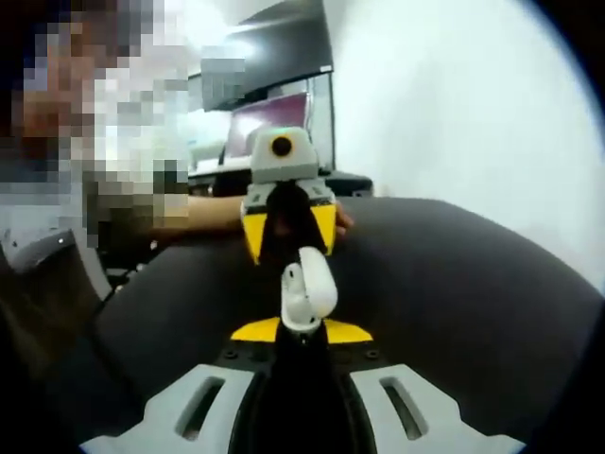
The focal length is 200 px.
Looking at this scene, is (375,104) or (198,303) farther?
(375,104)

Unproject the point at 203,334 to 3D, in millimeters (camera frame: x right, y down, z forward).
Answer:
(-67, 72, 111)

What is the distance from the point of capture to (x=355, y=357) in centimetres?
6.9

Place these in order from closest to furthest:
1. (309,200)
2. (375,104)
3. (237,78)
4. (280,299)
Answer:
1. (280,299)
2. (309,200)
3. (237,78)
4. (375,104)

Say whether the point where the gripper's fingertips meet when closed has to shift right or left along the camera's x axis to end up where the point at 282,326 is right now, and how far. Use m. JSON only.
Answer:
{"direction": "left", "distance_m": 0.022}

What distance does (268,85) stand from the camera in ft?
1.720

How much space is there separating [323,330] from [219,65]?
0.964 meters

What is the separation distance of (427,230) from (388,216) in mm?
96

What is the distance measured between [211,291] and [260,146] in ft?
0.533

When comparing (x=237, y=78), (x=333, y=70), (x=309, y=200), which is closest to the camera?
(x=309, y=200)

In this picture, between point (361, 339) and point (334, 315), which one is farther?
point (334, 315)

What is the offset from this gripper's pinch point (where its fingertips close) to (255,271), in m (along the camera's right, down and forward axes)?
(-0.058, -0.012, 0.067)

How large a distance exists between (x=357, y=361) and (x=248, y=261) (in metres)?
0.173

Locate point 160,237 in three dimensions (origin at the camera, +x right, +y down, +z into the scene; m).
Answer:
(-0.231, 0.015, 0.266)

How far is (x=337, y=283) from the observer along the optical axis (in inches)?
6.73

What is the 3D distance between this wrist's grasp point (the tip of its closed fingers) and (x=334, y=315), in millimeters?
14

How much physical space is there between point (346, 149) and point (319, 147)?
56.3cm

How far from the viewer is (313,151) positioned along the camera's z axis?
219 millimetres

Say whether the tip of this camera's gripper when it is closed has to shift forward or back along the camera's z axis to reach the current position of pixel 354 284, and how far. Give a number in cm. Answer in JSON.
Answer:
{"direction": "forward", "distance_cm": 4.0}

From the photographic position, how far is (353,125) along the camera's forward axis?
144.5 cm

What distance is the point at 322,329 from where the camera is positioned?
10.0 centimetres

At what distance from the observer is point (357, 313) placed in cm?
13.2

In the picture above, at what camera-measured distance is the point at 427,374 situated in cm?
7.2

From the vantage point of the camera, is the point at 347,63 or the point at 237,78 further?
the point at 347,63

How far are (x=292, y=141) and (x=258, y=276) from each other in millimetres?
150

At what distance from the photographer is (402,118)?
0.729 m

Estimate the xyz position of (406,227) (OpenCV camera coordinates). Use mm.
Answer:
(174, -2, 305)
